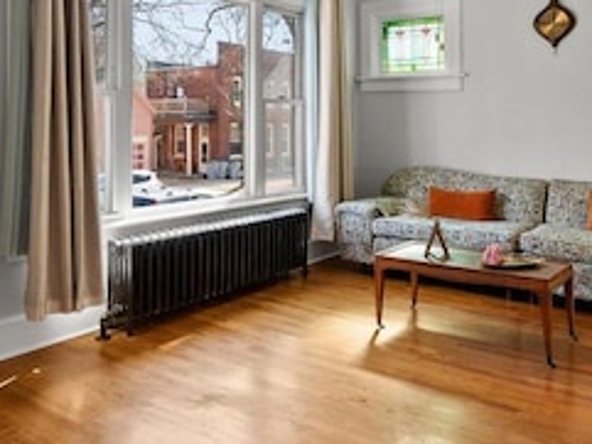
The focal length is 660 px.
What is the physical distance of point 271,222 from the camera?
4.83 metres

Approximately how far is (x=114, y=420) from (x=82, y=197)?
116 cm

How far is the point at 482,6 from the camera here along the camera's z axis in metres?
5.15

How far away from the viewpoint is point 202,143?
15.4 feet

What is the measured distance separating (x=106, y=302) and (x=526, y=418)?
229 centimetres

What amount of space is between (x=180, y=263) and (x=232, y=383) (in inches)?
44.3

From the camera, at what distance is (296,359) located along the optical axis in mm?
3460

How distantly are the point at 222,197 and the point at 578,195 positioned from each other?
258 centimetres

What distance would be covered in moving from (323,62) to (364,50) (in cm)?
74

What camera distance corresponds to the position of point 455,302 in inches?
176

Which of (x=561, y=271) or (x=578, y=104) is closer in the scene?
(x=561, y=271)

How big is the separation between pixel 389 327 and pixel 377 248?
3.94 ft

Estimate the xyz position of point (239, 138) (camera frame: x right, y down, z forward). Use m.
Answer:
(-0.42, -0.66, 4.98)

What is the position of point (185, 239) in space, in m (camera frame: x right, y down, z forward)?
(-0.67, 0.08, 4.10)

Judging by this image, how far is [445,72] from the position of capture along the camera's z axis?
540 centimetres

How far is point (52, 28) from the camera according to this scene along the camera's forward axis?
3155 millimetres

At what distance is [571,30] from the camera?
4764 millimetres

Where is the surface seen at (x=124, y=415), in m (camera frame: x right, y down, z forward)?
(-0.69, 0.76, 2.84)

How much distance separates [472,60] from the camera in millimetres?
5264

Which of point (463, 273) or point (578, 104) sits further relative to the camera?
point (578, 104)
